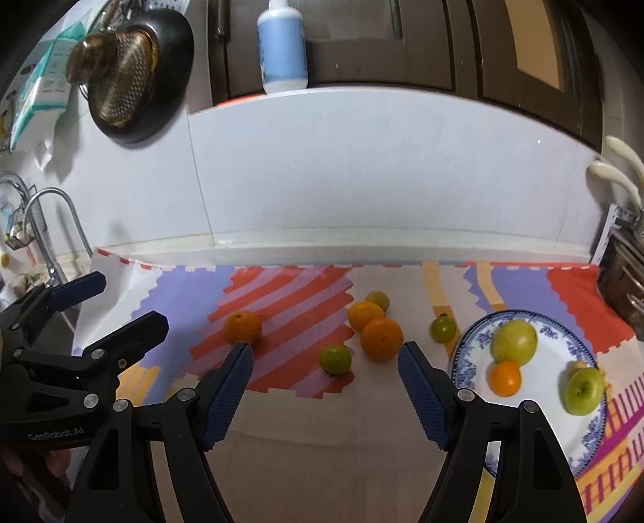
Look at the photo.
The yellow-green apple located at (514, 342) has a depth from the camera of 177 millimeters.
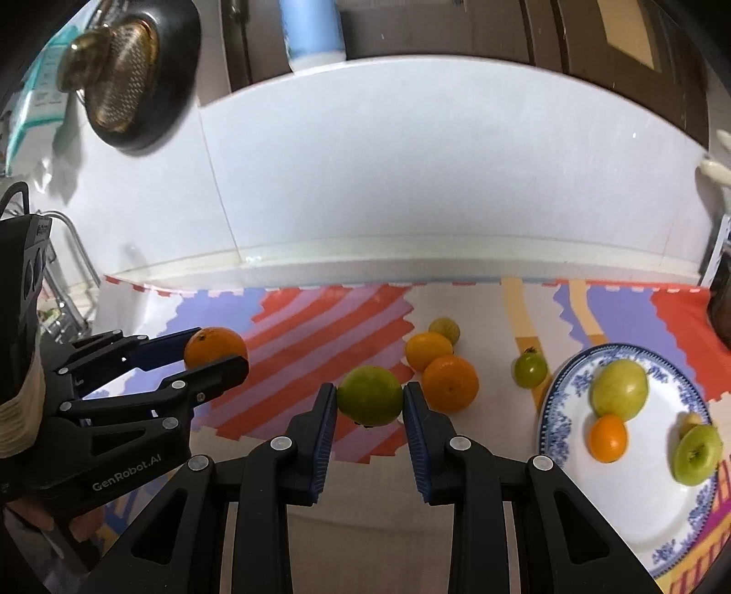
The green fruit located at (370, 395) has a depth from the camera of 108 millimeters.
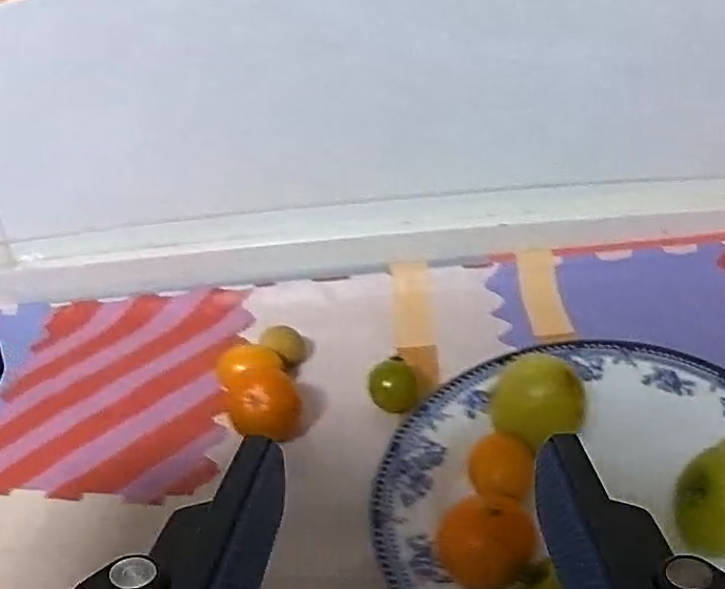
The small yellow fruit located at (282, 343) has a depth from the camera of 389 millimeters.
